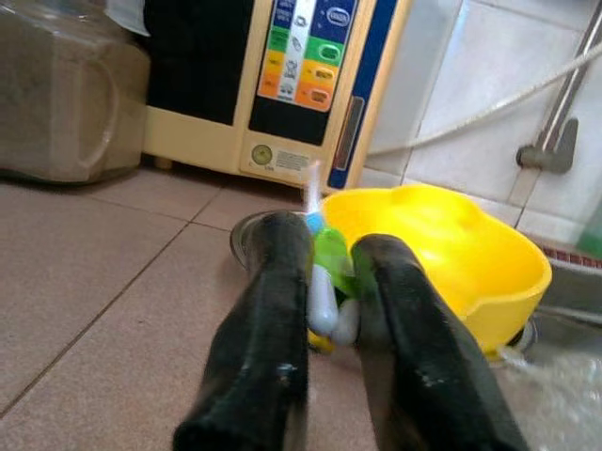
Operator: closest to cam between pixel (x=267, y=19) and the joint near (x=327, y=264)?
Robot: The joint near (x=327, y=264).
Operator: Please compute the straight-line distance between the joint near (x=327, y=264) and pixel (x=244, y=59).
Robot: 11.1 in.
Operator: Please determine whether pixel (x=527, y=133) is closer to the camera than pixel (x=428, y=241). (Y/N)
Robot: N.
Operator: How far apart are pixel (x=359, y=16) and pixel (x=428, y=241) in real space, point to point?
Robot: 8.4 in.
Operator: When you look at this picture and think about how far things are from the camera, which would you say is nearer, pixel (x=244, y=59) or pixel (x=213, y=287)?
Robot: Pixel (x=213, y=287).
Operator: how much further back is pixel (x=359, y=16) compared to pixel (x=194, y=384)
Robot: 7.3 in.
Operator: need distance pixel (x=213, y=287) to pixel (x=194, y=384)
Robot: 2.8 in.
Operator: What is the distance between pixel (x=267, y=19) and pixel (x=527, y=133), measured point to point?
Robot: 15.9 in.
